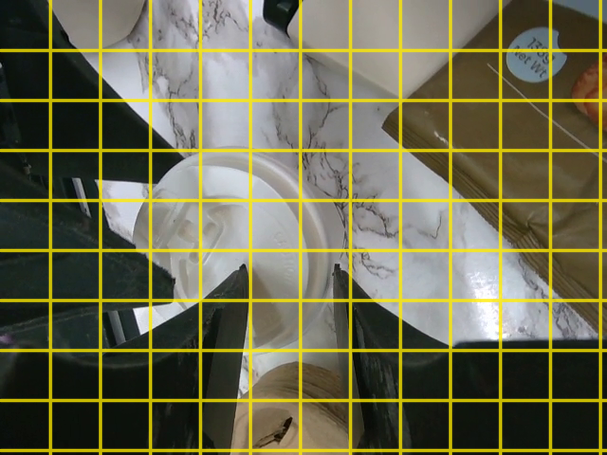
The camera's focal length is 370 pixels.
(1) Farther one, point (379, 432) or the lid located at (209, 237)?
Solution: lid located at (209, 237)
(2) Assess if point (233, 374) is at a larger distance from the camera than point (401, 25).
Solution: No.
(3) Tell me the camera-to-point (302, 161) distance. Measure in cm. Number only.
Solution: 26
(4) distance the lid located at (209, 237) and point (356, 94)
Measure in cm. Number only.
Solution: 15
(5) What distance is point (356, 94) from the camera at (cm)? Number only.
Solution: 25
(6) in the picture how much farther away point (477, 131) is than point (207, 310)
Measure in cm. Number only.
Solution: 9
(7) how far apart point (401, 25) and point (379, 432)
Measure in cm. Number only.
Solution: 22
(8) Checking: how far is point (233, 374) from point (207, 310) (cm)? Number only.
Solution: 3
